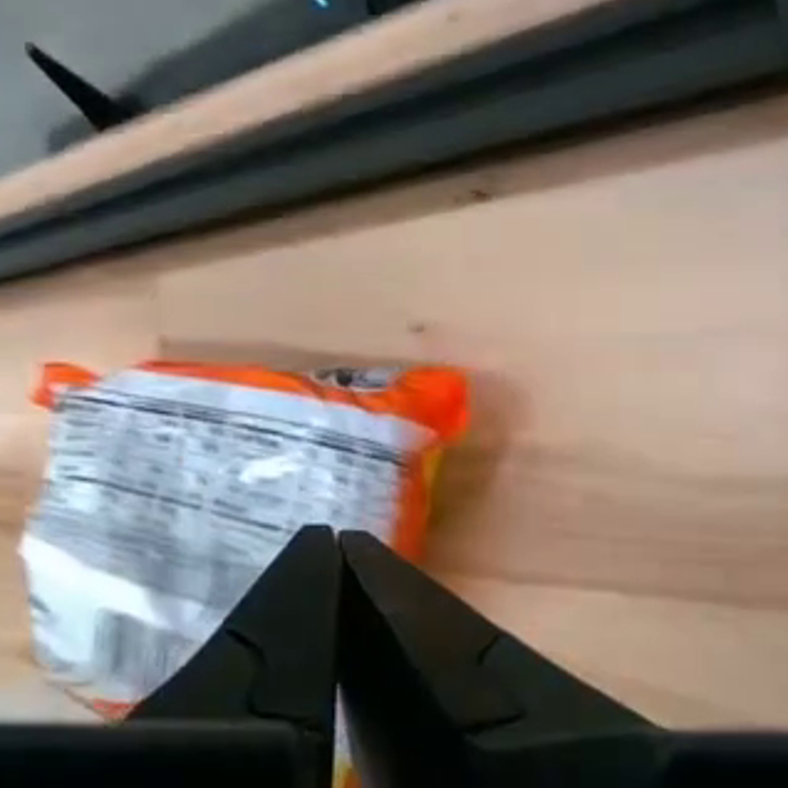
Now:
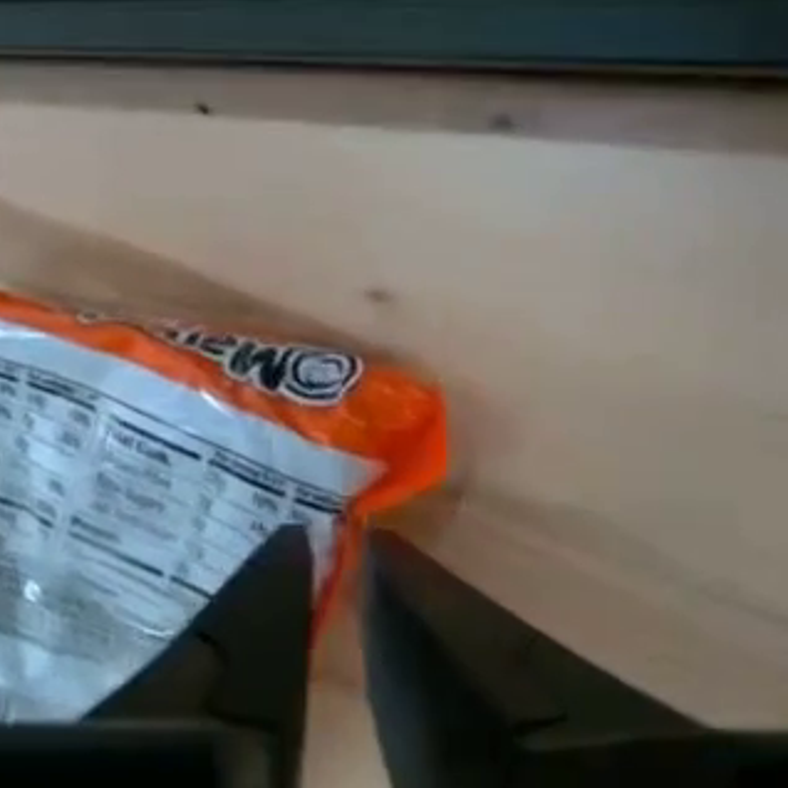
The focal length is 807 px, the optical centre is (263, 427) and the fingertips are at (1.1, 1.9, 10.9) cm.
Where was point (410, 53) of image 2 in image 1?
[408, 162]
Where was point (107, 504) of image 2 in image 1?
[238, 486]
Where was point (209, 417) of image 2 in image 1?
[304, 410]
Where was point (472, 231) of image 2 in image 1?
[472, 266]
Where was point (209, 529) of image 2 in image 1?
[309, 488]
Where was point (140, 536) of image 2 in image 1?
[262, 505]
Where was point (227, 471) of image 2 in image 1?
[319, 444]
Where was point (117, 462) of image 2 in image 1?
[244, 455]
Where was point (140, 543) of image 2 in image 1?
[262, 510]
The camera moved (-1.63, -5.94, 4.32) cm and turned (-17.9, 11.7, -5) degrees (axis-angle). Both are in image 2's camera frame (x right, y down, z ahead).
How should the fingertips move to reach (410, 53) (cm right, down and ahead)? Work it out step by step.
In image 1: (408, 162)
Lens distortion: small
Without the rotation = (408, 162) rotated by (17.9, -11.7, 5) degrees = (289, -142)
Parallax in y = -142 - 53 = -195 px
Pixels from centre = -142 - 427 = -569 px
Depth = (focal length * move down - pixels from centre * move ahead) / parallax = (807 * (-5.94) - (-569) * 4.32) / (-195) = (-4793.58 - (-2458.08)) / (-195) = -2335.5 / (-195) = 12.0 cm
Right of the camera = (x - centre x) * depth / focal length = (410 - 263) * 12.0 / 807 = 2.2 cm
Down from the camera = (y - centre y) * depth / focal length = (53 - 427) * 12.0 / 807 = -5.6 cm
Offset = (right, down, depth) - fingertips = (2.2, -5.6, 12.0) - (1.1, 1.9, 10.9) = (1.1, -7.5, 1.1) cm
Between the fingers? no
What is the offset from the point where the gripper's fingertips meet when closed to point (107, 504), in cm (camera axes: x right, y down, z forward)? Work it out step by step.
In image 1: (238, 486)
Lens distortion: small
Without the rotation = (238, 486) rotated by (17.9, -11.7, 5) degrees = (72, 217)
Parallax in y = 217 - 504 = -287 px
Pixels from centre = 217 - 427 = -210 px
Depth = (focal length * move down - pixels from centre * move ahead) / parallax = (807 * (-5.94) - (-210) * 4.32) / (-287) = (-4793.58 - (-907.2)) / (-287) = -3886.38 / (-287) = 13.5 cm
Right of the camera = (x - centre x) * depth / focal length = (107 - 263) * 13.5 / 807 = -2.6 cm
Down from the camera = (y - centre y) * depth / focal length = (504 - 427) * 13.5 / 807 = 1.3 cm
Offset = (right, down, depth) - fingertips = (-2.6, 1.3, 13.5) - (1.1, 1.9, 10.9) = (-3.7, -0.6, 2.6) cm
Between the fingers? no
